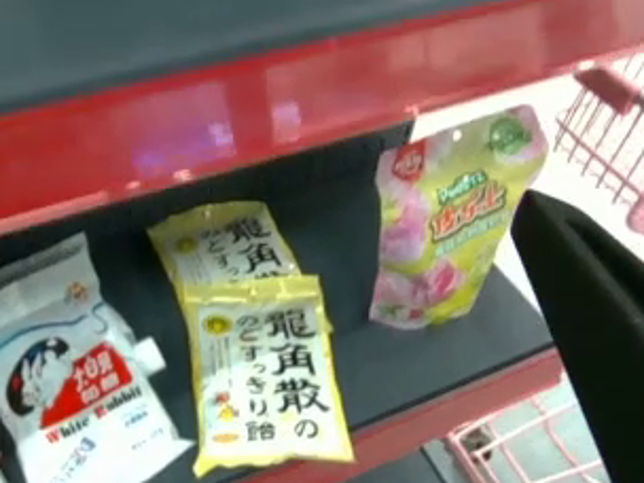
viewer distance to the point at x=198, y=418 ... 57.7 cm
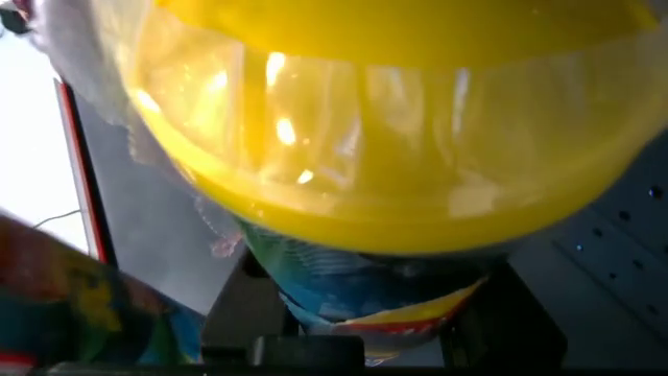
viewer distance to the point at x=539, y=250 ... 24.5 cm
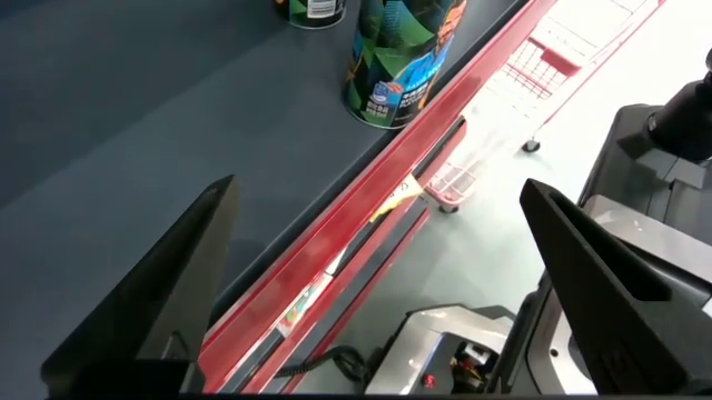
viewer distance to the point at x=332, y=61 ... 31.1 cm
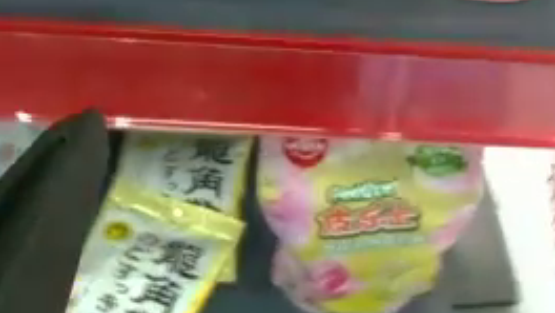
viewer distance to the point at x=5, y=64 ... 25.5 cm
